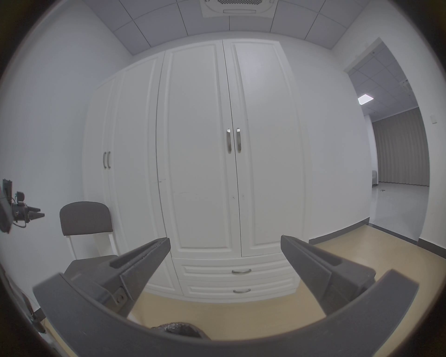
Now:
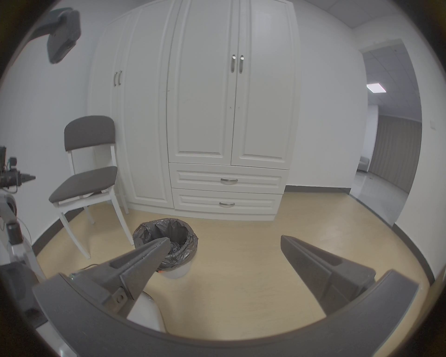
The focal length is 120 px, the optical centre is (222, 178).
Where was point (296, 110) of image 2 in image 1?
[308, 181]
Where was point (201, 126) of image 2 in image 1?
[202, 221]
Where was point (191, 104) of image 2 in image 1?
[187, 197]
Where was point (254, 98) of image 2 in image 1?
[259, 181]
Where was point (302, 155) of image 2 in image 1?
[315, 206]
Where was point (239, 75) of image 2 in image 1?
[238, 154]
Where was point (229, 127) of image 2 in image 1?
[235, 219]
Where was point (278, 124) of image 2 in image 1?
[291, 204]
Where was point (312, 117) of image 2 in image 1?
[317, 163]
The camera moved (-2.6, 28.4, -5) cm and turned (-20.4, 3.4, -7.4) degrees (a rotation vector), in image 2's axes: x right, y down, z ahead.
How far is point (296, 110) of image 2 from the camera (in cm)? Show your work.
Match in image 1: (308, 181)
Lens distortion: too large to triangulate
Estimated depth ≈ 59.8 cm
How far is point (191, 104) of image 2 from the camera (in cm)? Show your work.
Match in image 1: (187, 197)
Lens distortion: too large to triangulate
Estimated depth ≈ 60.2 cm
